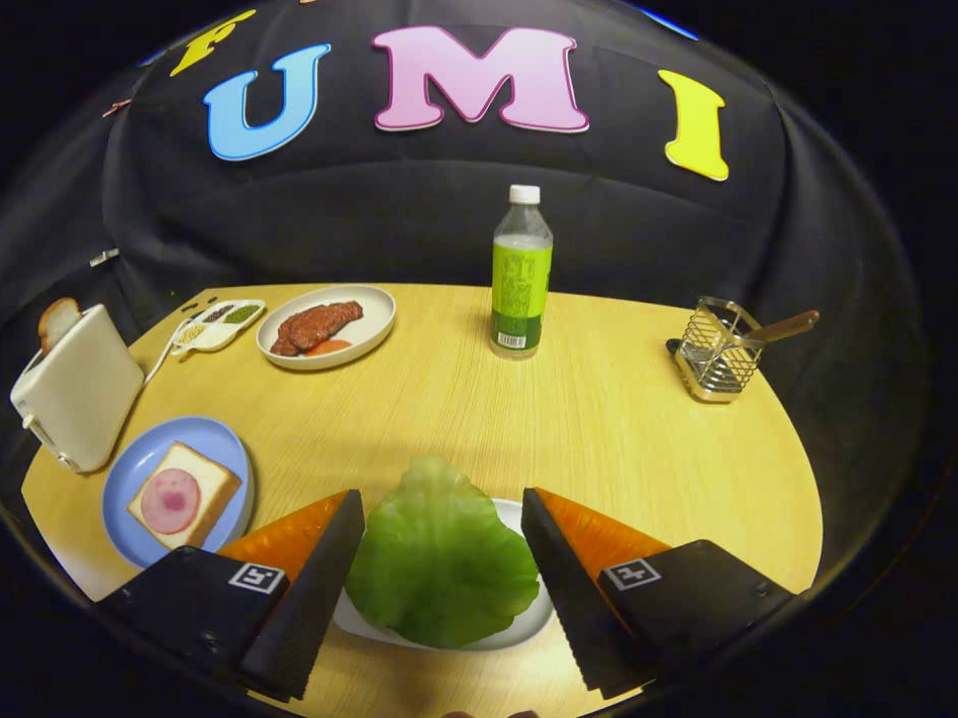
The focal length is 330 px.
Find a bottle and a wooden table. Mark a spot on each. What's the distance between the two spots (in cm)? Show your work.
Bottle: pixel (521, 274), depth ≈ 30.4 cm
Wooden table: pixel (600, 415), depth ≈ 30.3 cm
Gap in the image plane ≈ 17.8 cm
Depth gap = 30.4 - 30.3 = 0.1 cm
Straight-line distance = sqrt(gap in the image plane^2 + depth gap^2) = sqrt(17.8^2 + 0.1^2) = 17.8 cm
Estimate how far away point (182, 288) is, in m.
0.731
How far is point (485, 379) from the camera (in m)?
0.358
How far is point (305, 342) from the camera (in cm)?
40.0
